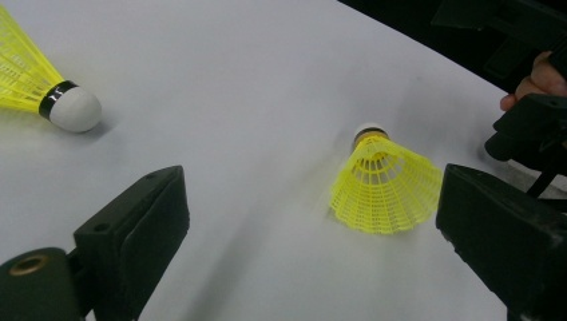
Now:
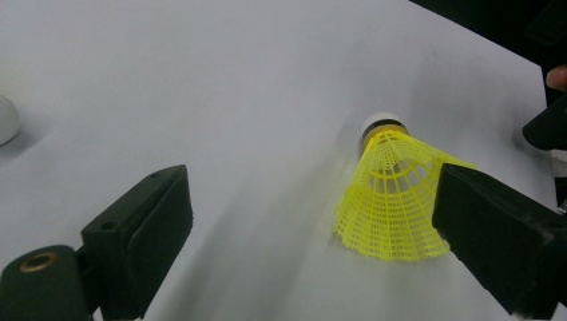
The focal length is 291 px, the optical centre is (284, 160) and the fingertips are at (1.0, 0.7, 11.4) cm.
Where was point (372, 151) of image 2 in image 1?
[361, 152]
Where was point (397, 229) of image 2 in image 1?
[377, 211]
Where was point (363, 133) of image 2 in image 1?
[354, 137]
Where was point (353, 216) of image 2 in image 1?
[344, 198]
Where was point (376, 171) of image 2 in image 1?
[363, 167]
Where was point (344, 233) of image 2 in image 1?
[336, 209]
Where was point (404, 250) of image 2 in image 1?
[382, 226]
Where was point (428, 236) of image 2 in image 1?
[399, 215]
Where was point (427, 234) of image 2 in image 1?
[398, 214]
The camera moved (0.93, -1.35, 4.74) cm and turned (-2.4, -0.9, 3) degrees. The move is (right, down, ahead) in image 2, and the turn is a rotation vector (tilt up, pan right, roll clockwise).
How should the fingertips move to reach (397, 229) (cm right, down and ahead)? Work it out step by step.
In image 1: (377, 211)
Lens distortion: small
Without the rotation = (377, 211) rotated by (2.4, 0.9, -3) degrees = (384, 194)
Disparity in y = 194 − 229 = -35 px
Pixels from centre = 194 − 160 = 34 px
Depth = (focal length × move down − pixels from centre × move ahead) ÷ disparity = (291 × (-1.35) − 34 × 4.74) ÷ (-35) = (-392.85 − 161.16) ÷ (-35) = -554.01 ÷ (-35) = 15.8 cm
Right of the camera = (x − centre x) × depth ÷ focal length = (397 − 284) × 15.8 ÷ 291 = 6.1 cm
Down from the camera = (y − centre y) × depth ÷ focal length = (229 − 160) × 15.8 ÷ 291 = 3.7 cm
Offset = (right, down, depth) − fingertips = (6.1, 3.7, 15.8) − (1.0, 0.7, 11.4) = (5.1, 3.0, 4.4) cm
Between the fingers? no
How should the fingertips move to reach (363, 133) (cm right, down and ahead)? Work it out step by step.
In image 1: (354, 137)
Lens distortion: small
Without the rotation = (354, 137) rotated by (2.4, 0.9, -3) degrees = (358, 121)
Disparity in y = 121 − 133 = -12 px
Pixels from centre = 121 − 160 = -39 px
Depth = (focal length × move down − pixels from centre × move ahead) ÷ disparity = (291 × (-1.35) − (-39) × 4.74) ÷ (-12) = (-392.85 − (-184.86)) ÷ (-12) = -207.99 ÷ (-12) = 17.3 cm
Right of the camera = (x − centre x) × depth ÷ focal length = (363 − 284) × 17.3 ÷ 291 = 4.7 cm
Down from the camera = (y − centre y) × depth ÷ focal length = (133 − 160) × 17.3 ÷ 291 = -1.6 cm
Offset = (right, down, depth) − fingertips = (4.7, -1.6, 17.3) − (1.0, 0.7, 11.4) = (3.7, -2.3, 5.9) cm
Between the fingers? no
